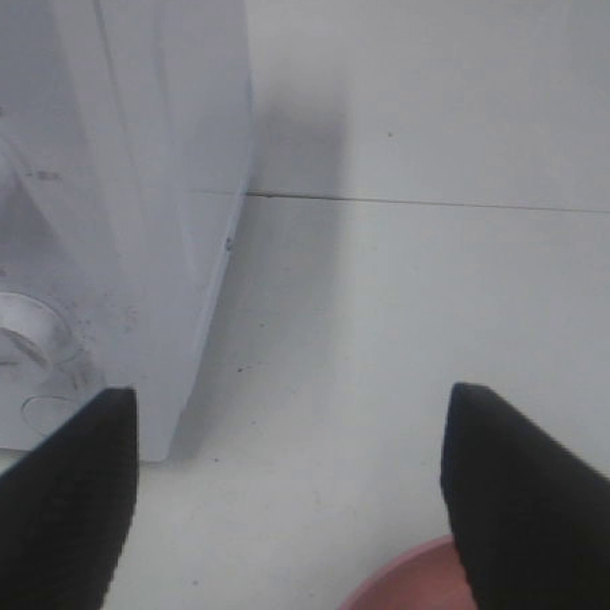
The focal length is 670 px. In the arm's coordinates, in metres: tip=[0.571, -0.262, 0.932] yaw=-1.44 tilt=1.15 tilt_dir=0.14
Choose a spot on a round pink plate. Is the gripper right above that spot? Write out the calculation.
Round pink plate: at (424, 579)
Spot straight below the gripper: below the picture
Error right in the picture: about 0.059 m
Error up in the picture: about 0.041 m
Picture right, in the arm's axes = (cos(yaw), sin(yaw)) = (cos(-1.44), sin(-1.44)) = (0.130, -0.991)
Picture up, in the arm's axes = (-sin(yaw), cos(yaw)) = (0.991, 0.130)
Move = error right * picture right + error up * picture up = 0.059 * (0.130, -0.991) + 0.041 * (0.991, 0.130) = (0.048, -0.053) m
Goal = tip + move = (0.571, -0.262) + (0.048, -0.053) = (0.619, -0.315) m
Length of the move = sqrt(0.048^2 + (-0.053)^2) = 0.072 m
Lined up (within 0.02 m)? 0.072 >= 0.02, so no
